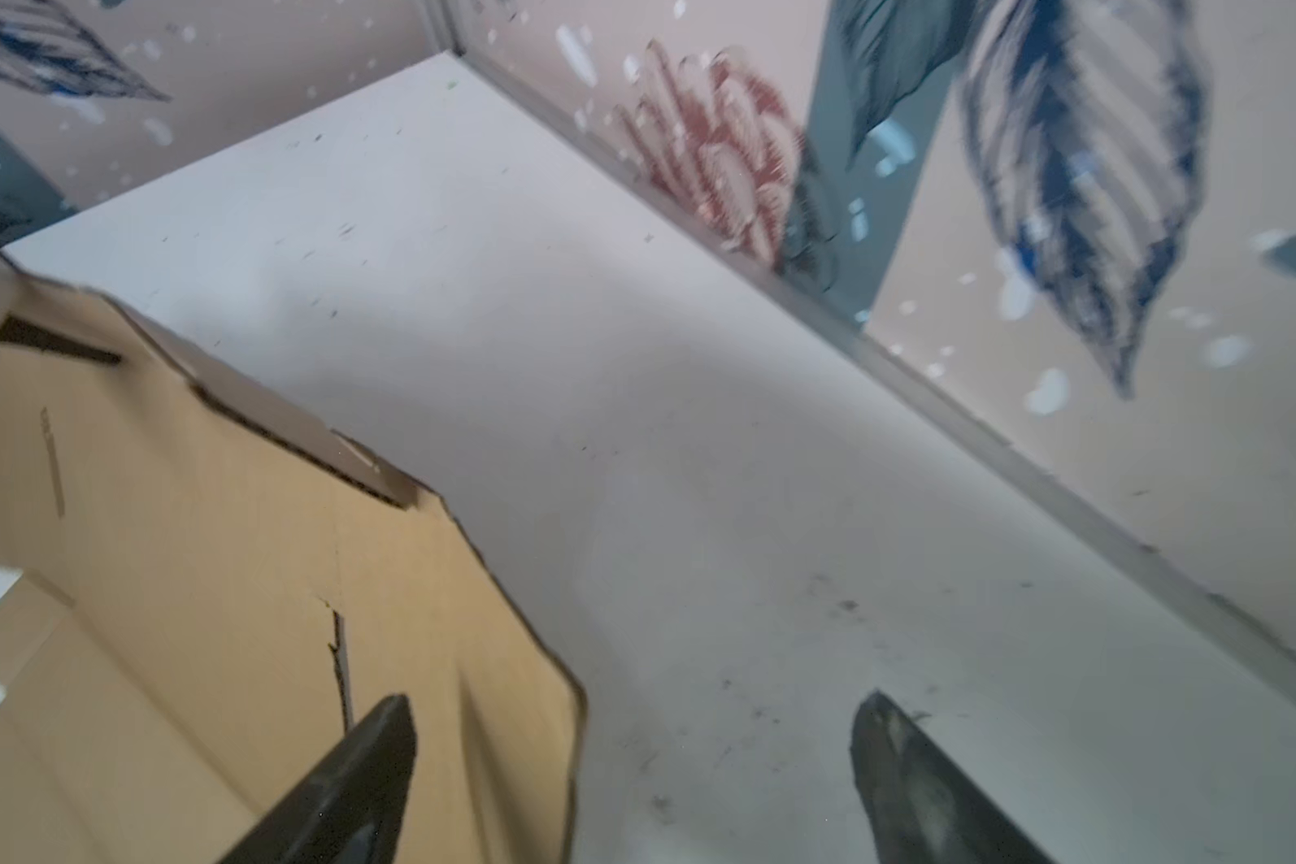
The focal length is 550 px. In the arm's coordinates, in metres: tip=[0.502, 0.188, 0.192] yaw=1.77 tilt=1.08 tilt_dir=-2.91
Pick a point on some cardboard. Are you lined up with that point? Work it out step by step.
Cardboard: pixel (110, 794)
Spot straight below the gripper: (659, 789)
Error right in the image ≈ -0.263 m
Error up in the image ≈ -0.005 m
Image right, in the arm's axes = (cos(yaw), sin(yaw)) = (cos(1.77), sin(1.77)) = (-0.198, 0.980)
Image up, in the arm's axes = (-sin(yaw), cos(yaw)) = (-0.980, -0.198)
Move = error right * image right + error up * image up = -0.263 * (-0.198, 0.980) + (-0.005) * (-0.980, -0.198) = (0.057, -0.257) m
New position = tip + move = (0.502, 0.188) + (0.057, -0.257) = (0.559, -0.069) m
Length of the move = sqrt(0.057^2 + (-0.257)^2) = 0.263 m
Lined up (within 0.02 m)? 0.263 >= 0.02, so no
